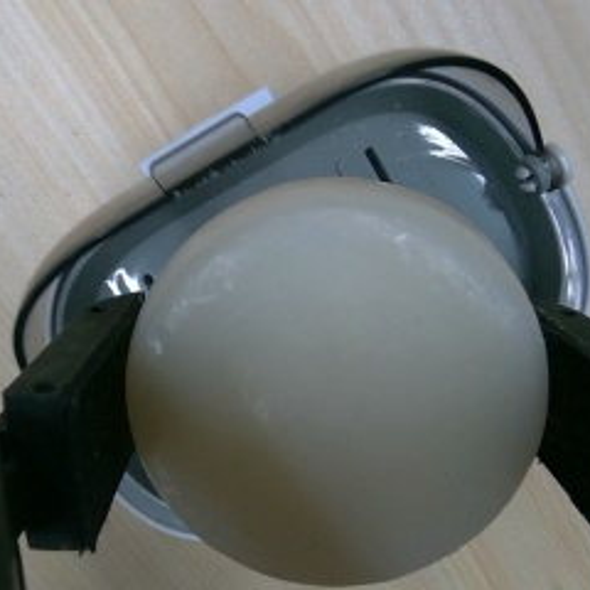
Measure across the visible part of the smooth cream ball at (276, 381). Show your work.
Physical size ≈ 6.3 cm
Opposite edges: (129, 381), (546, 381)
Apparent size = 546 − 129 = 417 px
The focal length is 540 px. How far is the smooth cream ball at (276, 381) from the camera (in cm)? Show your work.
Distance = focal length × physical size / apparent size = 540 × 6.3 / 417 = 8.2 cm
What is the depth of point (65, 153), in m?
0.15
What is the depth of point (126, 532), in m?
0.19
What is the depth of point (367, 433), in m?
0.08
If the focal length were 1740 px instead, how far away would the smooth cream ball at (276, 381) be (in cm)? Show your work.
Distance = focal length × physical size / apparent size = 1740 × 6.3 / 417 = 26.3 cm
